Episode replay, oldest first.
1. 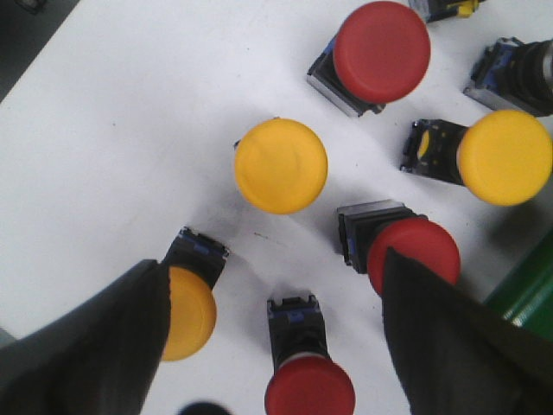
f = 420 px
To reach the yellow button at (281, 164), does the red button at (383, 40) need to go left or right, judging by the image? left
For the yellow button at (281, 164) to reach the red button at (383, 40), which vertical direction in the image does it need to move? up
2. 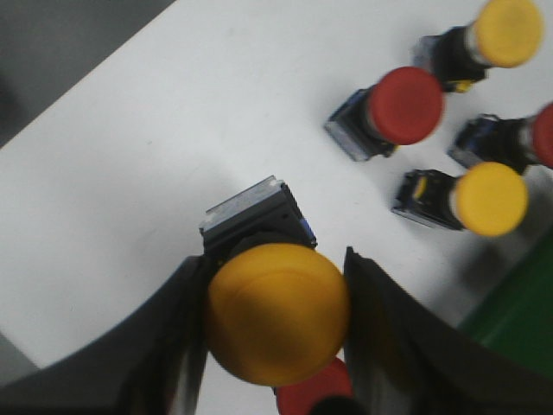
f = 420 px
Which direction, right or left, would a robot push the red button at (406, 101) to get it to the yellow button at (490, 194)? right
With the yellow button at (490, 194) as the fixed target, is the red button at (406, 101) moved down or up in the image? down
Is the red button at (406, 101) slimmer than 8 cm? yep
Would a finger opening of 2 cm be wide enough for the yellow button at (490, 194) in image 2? nope
